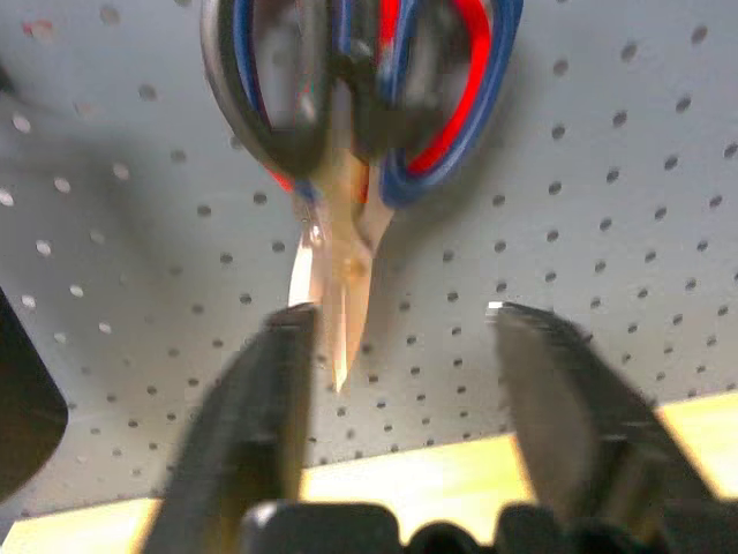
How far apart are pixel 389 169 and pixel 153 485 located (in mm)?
290

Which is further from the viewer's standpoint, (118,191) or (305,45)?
(118,191)

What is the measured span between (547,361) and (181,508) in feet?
0.213

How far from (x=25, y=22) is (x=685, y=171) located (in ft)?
0.793

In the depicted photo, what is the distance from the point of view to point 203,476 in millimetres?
66

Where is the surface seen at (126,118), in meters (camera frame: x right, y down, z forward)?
(-0.084, -0.058, 0.160)

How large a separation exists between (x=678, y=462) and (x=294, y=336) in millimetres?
67

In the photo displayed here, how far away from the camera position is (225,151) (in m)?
0.168

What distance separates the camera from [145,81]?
6.02 inches

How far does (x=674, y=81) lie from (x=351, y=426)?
0.232 metres

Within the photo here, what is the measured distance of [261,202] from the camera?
18.1cm

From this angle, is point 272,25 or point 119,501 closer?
point 272,25

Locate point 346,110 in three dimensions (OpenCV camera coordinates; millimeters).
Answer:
(-6, -51, 136)

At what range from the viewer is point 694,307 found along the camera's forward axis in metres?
0.229

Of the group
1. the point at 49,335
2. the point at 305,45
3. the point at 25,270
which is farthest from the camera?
the point at 49,335

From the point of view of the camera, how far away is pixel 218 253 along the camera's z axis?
0.195m

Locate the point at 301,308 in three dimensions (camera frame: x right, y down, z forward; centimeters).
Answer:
(-1.6, 0.7, 11.5)

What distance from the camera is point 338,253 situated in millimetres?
173

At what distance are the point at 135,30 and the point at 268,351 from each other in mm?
124

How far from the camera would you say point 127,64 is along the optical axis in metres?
0.150

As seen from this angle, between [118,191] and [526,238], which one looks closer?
[118,191]

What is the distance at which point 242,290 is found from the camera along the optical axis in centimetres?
20.8

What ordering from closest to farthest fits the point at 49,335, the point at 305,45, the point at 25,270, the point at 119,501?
the point at 305,45
the point at 25,270
the point at 49,335
the point at 119,501
